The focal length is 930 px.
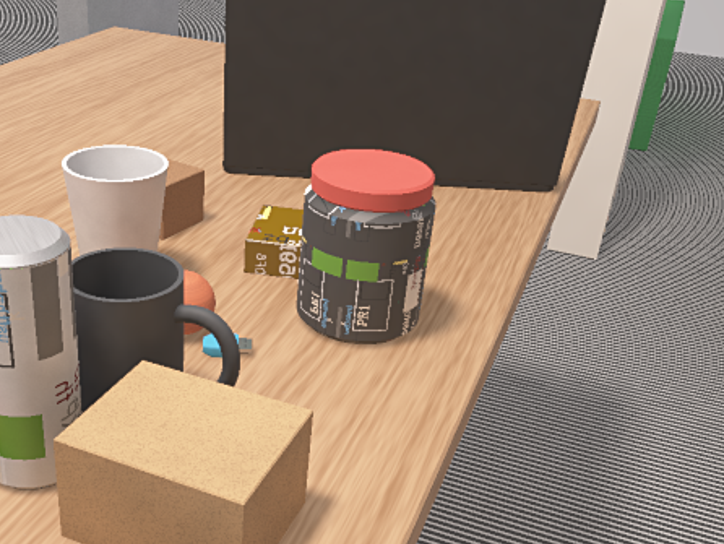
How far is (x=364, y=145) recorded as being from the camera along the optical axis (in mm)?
882

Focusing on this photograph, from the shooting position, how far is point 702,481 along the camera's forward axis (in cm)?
157.8

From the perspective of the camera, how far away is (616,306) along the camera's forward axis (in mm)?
2133

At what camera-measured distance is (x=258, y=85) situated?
0.84 metres

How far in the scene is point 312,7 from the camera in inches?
31.85

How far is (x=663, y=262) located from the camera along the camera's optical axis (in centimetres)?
237.5

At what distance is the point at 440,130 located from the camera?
0.88 m

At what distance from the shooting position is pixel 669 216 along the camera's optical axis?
104.65 inches

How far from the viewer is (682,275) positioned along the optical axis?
2316mm

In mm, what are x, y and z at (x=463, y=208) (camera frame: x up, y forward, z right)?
(57, 866, 91)
